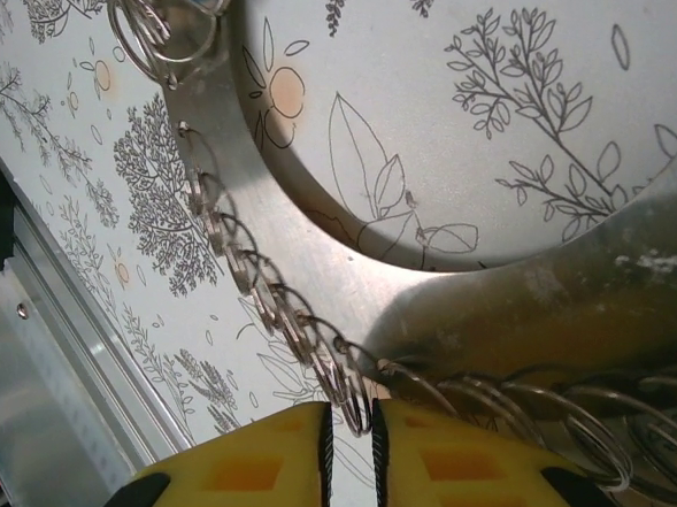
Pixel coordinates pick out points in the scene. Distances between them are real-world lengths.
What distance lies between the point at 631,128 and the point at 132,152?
13.6cm

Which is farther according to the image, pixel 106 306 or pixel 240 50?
pixel 106 306

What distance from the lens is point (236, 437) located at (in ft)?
0.242

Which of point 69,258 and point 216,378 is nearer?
point 216,378

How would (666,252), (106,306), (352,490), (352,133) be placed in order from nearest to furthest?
(666,252)
(352,133)
(352,490)
(106,306)

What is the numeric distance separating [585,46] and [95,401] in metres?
0.269

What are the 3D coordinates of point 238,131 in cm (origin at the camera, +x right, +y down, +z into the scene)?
(-2.4, -2.9, 10.6)

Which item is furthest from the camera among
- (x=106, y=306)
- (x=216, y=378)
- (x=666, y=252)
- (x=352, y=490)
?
(x=106, y=306)

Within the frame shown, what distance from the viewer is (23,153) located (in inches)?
8.09

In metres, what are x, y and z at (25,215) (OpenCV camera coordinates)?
(-0.160, -0.019, 0.230)

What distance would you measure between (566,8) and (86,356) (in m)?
0.255

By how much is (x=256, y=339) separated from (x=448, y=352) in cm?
6.3

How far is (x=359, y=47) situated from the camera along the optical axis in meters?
0.082

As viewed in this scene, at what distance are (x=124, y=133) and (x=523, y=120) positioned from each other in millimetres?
125

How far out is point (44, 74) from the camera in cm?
16.8

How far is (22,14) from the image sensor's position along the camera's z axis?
6.51 inches

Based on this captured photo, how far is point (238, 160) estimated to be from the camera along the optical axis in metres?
0.109

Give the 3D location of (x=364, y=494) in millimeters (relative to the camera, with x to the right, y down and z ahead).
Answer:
(7, 65, 120)

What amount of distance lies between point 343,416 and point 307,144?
6.9cm

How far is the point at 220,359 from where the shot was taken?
14.7 cm

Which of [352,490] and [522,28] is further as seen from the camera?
[352,490]

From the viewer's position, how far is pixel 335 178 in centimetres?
9.5

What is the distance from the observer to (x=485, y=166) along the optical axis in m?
0.074
